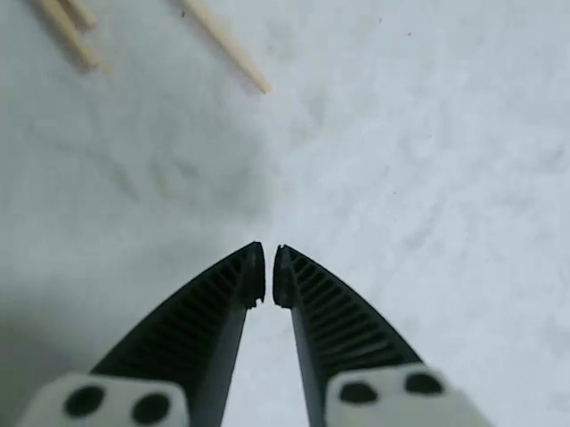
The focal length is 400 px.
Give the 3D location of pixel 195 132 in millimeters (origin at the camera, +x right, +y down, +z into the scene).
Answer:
(-38, -32, 155)

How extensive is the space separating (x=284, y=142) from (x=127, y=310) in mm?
89

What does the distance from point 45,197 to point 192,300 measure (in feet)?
0.263

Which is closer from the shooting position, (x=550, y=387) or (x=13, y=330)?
(x=13, y=330)

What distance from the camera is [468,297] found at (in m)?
0.191

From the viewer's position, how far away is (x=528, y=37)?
0.580ft

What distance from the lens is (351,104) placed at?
167mm

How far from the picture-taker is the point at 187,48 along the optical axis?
0.497 feet

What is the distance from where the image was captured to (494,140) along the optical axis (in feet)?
0.597

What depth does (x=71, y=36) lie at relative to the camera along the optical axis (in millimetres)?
143

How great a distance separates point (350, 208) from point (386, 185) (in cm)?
1.9

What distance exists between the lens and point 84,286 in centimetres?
15.0

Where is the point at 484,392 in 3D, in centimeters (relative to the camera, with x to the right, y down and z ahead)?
(9.5, 9.0, 20.2)

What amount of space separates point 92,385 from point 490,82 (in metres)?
0.182

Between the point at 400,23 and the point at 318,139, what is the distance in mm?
59

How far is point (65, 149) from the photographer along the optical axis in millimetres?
145

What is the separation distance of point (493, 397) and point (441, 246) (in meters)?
0.088

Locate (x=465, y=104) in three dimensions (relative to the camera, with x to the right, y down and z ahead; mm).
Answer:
(75, -48, 176)

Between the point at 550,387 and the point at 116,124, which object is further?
the point at 550,387

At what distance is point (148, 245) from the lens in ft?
0.506
